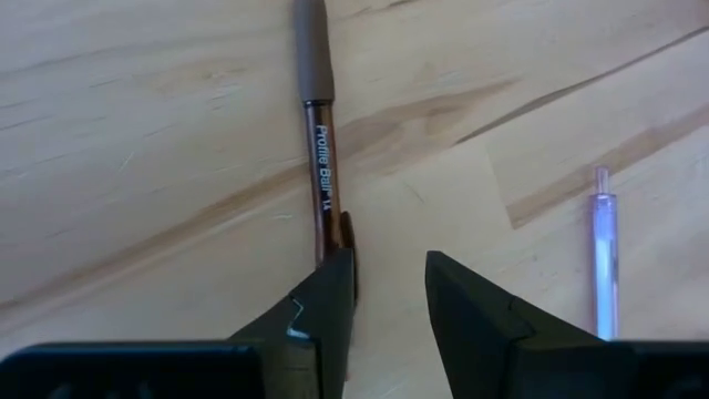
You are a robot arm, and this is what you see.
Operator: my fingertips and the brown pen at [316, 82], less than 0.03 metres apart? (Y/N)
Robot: N
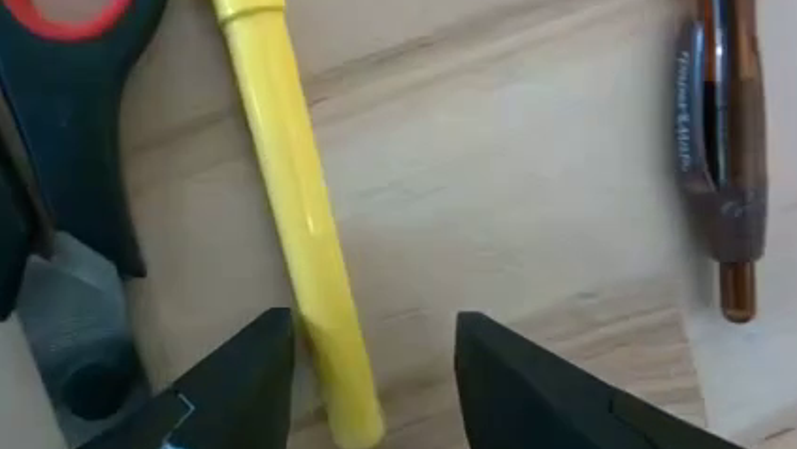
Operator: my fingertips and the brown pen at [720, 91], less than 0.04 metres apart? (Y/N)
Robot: N
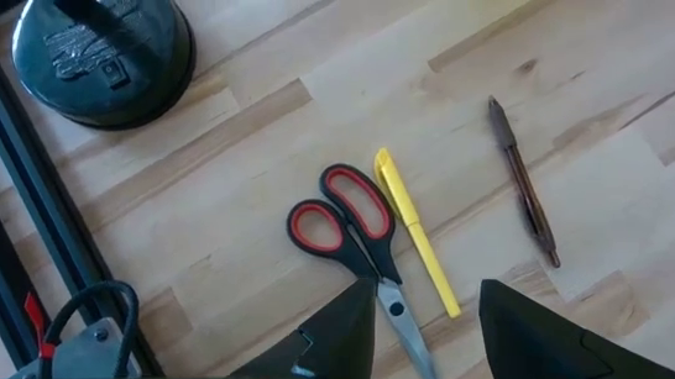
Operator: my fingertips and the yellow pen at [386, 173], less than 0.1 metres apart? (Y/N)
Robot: N
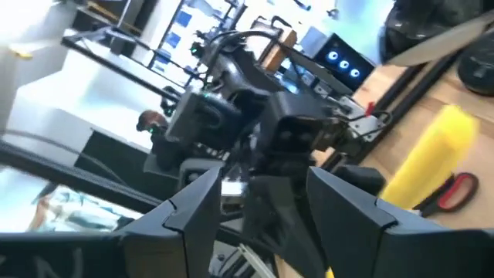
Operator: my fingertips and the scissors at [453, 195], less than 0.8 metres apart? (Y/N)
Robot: Y
